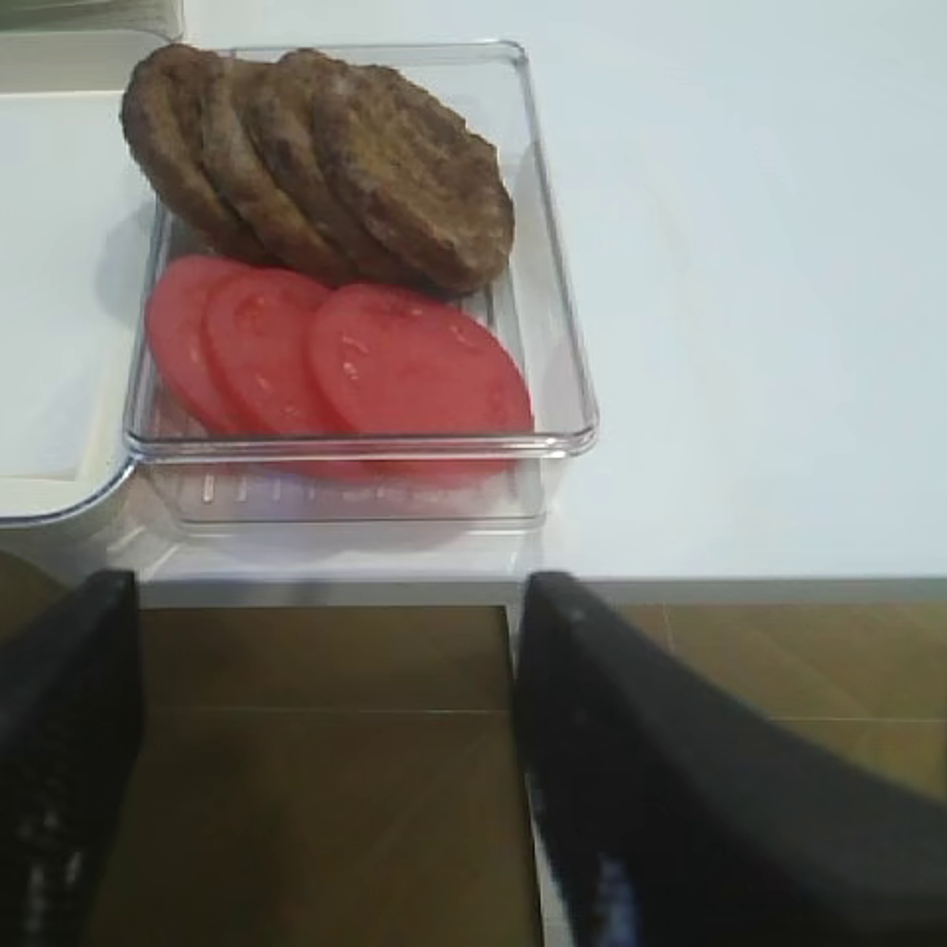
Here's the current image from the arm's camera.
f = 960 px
| tip-to-outermost tomato slice at (190, 281) offset (mm; count right and up and forward as positive) | -42, +6, +189 |
